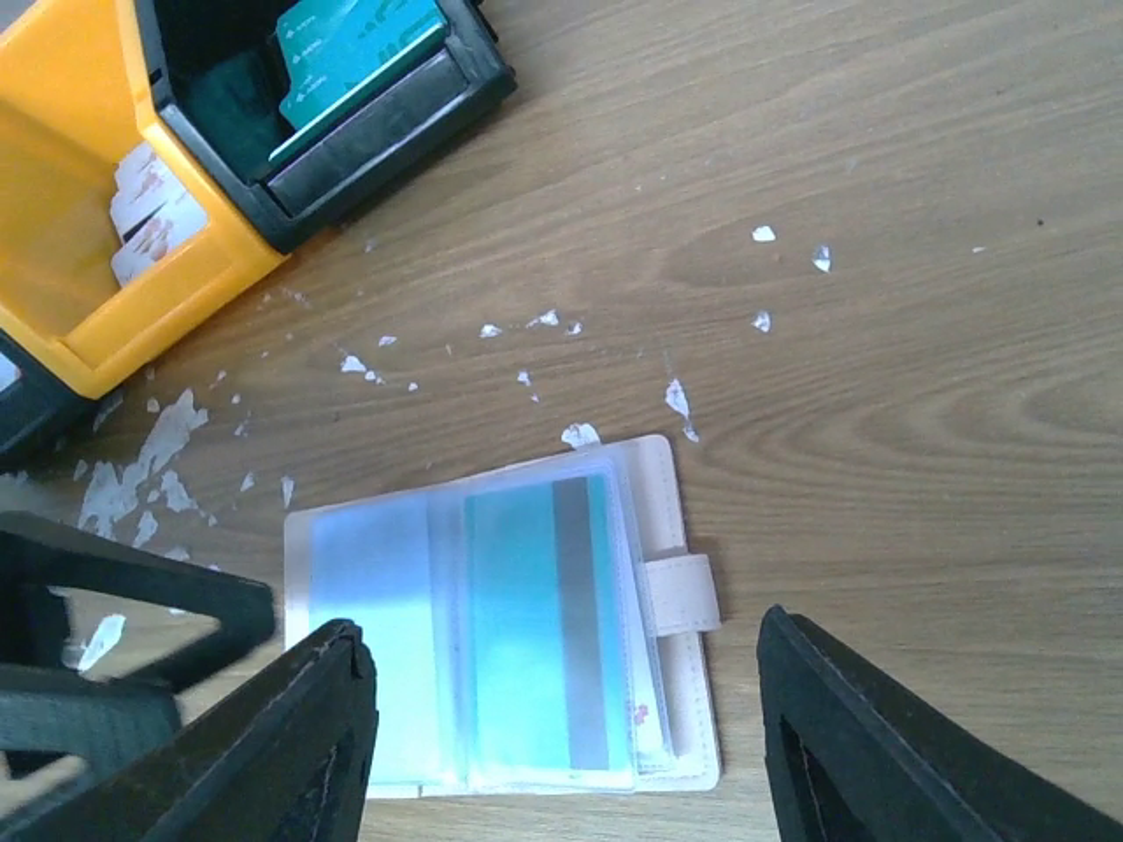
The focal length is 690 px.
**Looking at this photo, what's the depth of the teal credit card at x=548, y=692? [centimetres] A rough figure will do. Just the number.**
21

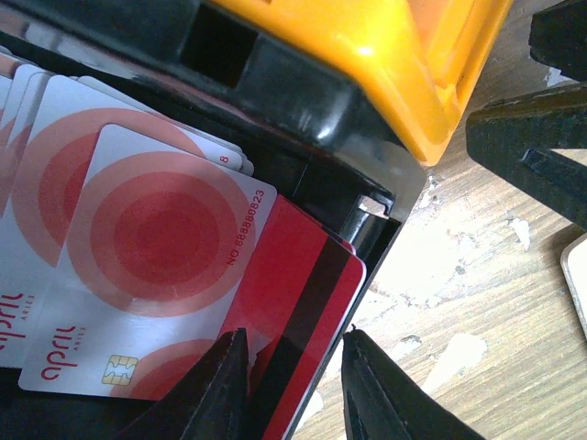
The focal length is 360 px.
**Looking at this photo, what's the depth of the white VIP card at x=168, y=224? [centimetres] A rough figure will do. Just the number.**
11

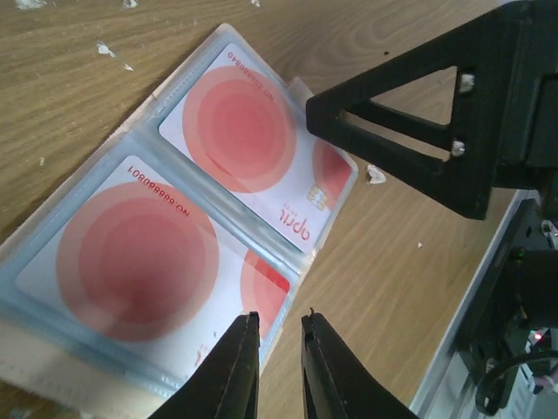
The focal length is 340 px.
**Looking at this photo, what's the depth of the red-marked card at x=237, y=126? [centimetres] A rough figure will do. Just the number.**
15

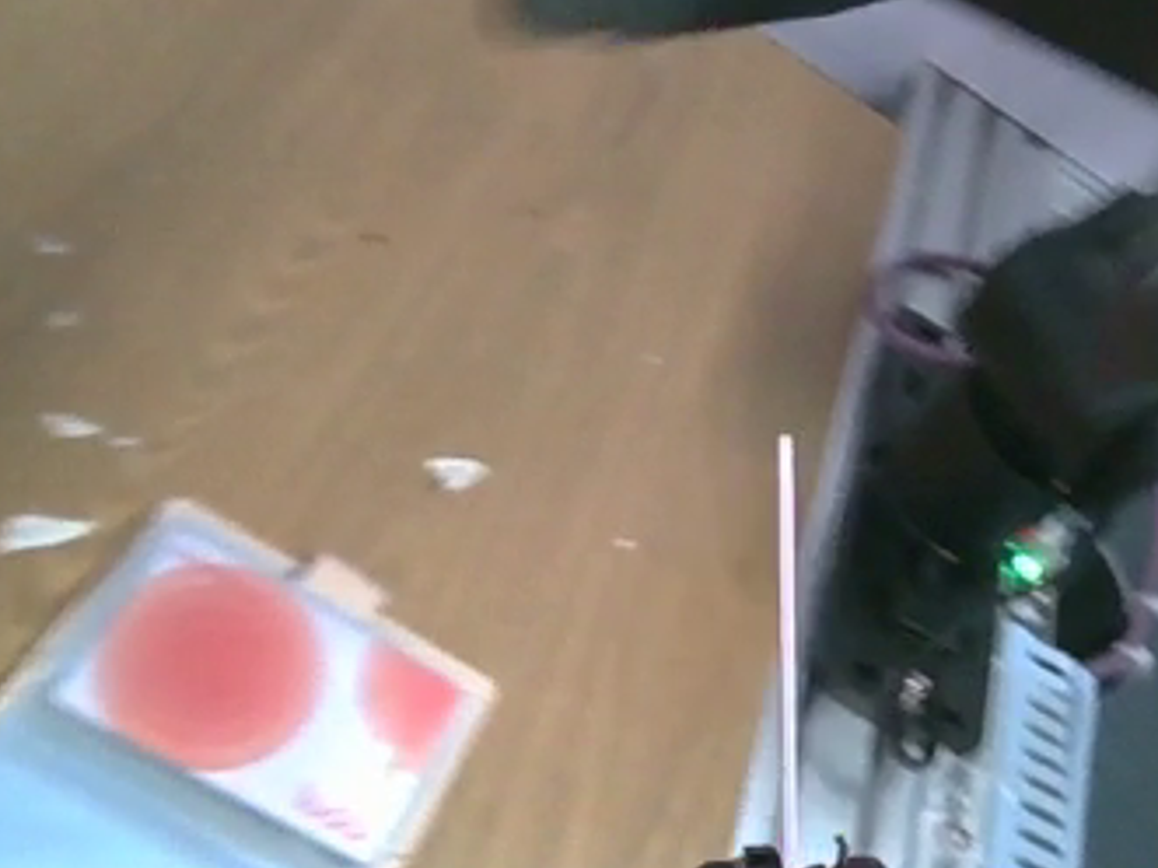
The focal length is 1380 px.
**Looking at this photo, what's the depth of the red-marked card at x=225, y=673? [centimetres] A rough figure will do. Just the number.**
35

